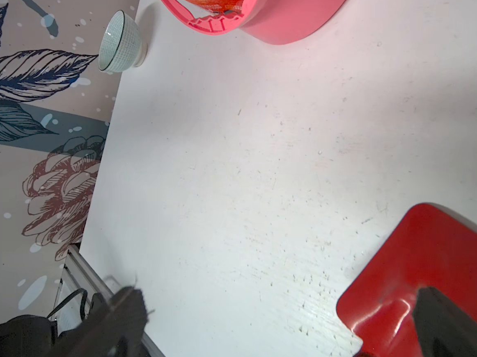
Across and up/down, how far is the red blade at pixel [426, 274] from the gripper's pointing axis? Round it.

0.09 m right; 0.05 m down

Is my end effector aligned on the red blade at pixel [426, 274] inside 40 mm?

no

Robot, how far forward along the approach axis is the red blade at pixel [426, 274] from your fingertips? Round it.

0.05 m

